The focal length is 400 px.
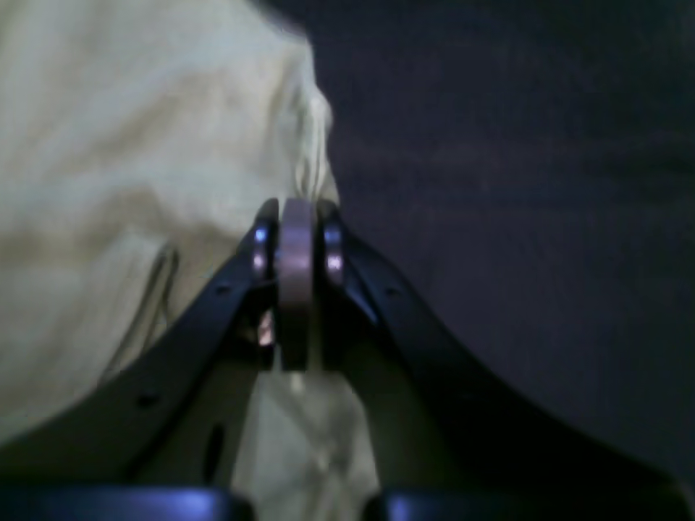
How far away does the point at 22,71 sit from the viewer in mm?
146

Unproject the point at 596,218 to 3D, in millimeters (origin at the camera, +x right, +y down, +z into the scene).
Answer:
(104, -17, 177)

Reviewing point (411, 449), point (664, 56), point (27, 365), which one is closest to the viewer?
point (411, 449)

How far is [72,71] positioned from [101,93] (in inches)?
0.67

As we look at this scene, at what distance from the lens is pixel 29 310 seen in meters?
0.136

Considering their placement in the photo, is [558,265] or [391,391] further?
[558,265]

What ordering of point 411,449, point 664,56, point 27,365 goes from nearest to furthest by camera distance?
1. point 411,449
2. point 27,365
3. point 664,56

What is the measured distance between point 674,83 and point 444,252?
0.125 m

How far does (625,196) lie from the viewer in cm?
17.9

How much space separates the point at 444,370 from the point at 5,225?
6.47 inches

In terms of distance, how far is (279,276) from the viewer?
89mm

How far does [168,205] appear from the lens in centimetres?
14.0

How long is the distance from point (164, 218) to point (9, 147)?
7.1 cm

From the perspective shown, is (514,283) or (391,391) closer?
(391,391)

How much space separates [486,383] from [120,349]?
0.122 meters

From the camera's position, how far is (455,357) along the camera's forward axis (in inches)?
2.67

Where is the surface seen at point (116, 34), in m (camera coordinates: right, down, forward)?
(-0.095, -0.093, 0.154)

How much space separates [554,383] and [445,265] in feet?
0.213

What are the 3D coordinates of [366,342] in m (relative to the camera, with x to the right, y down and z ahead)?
(0.004, 0.017, 0.081)

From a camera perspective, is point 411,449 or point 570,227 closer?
point 411,449

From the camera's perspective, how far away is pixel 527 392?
16.9cm

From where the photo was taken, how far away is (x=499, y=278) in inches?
6.74

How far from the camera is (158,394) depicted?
5.5cm
